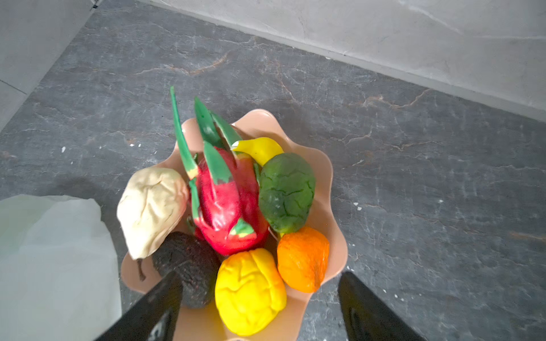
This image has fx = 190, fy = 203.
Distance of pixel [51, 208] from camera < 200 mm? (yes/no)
no

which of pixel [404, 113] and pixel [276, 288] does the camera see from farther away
pixel [404, 113]

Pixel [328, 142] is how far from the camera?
291 mm

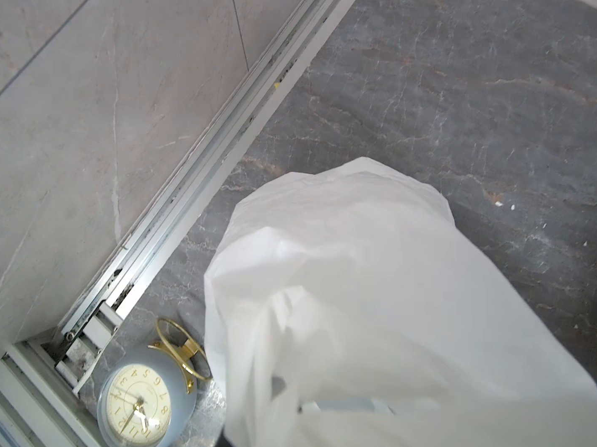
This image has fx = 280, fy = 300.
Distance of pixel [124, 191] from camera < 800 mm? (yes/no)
yes

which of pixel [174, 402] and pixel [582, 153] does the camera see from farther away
pixel [582, 153]

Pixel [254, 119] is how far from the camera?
356 mm

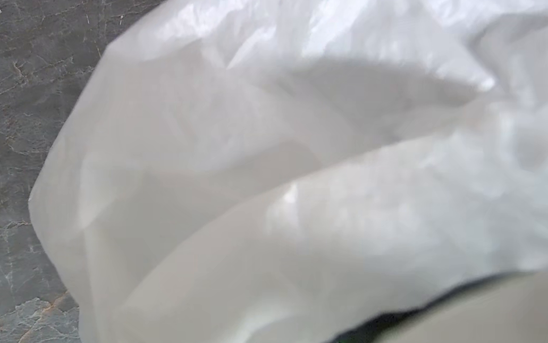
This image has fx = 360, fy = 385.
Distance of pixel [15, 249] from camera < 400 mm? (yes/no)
yes

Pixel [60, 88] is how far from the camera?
286 mm

